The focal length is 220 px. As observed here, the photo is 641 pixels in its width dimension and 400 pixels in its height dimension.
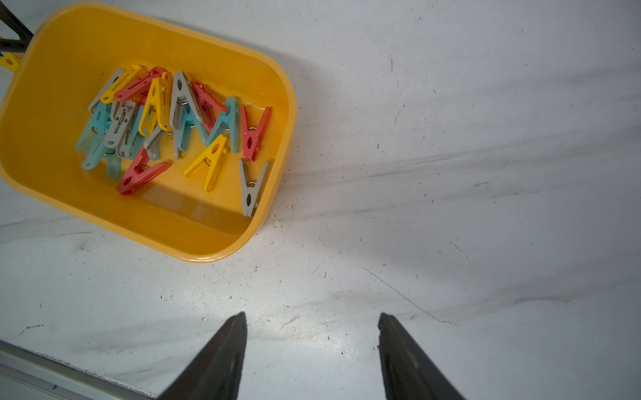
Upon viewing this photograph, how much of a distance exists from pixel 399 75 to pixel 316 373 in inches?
11.71

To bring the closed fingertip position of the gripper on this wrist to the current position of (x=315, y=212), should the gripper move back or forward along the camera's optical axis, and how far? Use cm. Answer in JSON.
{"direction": "forward", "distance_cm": 13.7}

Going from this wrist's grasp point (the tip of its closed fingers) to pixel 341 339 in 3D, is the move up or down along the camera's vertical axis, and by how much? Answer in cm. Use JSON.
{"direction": "down", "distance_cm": 7.6}

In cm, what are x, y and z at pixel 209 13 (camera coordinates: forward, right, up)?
(26.5, -12.3, 20.6)

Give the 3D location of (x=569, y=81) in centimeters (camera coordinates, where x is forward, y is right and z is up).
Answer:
(23.1, 26.4, 11.4)

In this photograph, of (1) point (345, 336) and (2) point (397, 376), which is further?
(1) point (345, 336)

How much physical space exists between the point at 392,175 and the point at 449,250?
0.290ft

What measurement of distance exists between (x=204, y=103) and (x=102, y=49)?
11.8 cm

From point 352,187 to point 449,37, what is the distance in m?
0.19

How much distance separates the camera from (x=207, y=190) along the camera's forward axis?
0.754 ft

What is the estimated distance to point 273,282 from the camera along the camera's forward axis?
22.7 centimetres

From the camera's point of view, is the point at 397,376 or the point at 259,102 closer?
the point at 397,376

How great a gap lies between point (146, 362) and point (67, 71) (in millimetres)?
287

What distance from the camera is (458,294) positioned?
0.22 metres

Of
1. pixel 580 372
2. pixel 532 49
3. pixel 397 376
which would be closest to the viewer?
pixel 397 376

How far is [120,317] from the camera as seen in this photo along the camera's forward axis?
23.3 centimetres

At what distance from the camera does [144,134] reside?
0.23 m

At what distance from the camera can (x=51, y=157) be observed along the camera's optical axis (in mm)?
225

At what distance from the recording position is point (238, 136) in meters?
0.24

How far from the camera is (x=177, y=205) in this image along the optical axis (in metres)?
0.24

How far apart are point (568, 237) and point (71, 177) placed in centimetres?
49.7

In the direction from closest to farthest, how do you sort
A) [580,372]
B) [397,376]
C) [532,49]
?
[397,376] → [580,372] → [532,49]

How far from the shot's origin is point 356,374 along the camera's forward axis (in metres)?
0.21

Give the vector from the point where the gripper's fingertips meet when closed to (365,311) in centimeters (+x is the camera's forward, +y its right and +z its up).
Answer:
(12.4, 5.0, -5.1)

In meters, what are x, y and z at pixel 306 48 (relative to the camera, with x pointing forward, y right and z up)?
(0.252, -0.008, 0.159)

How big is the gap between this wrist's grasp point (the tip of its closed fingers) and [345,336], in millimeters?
146

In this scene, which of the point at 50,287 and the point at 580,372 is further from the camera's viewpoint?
the point at 50,287
